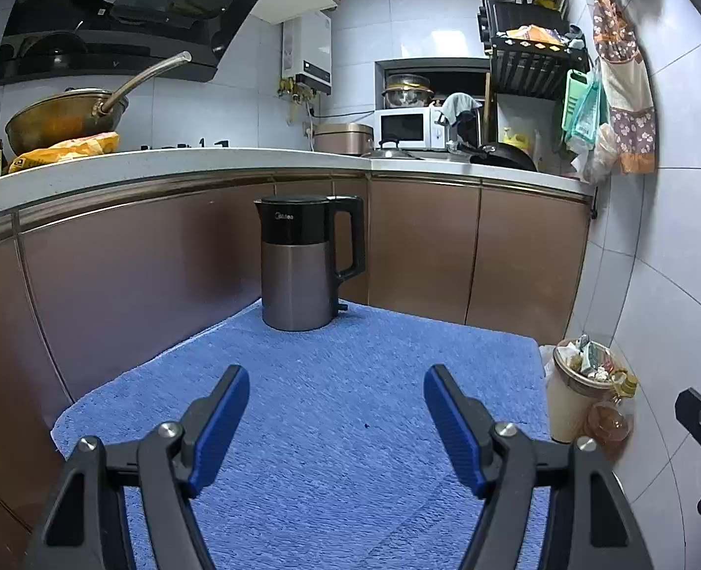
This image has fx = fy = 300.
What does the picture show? A robot's gripper faces an electric kettle on a blue fabric-covered surface in a kitchen with brown cabinets and white tiled walls.
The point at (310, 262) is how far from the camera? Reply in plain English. The camera is 52.8 centimeters from the point at (310, 262).
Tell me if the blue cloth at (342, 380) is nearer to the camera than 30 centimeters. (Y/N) N
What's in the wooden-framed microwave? The microwave is white, not wooden-framed.
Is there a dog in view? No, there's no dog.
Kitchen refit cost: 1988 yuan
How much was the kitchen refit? 1988 yuan
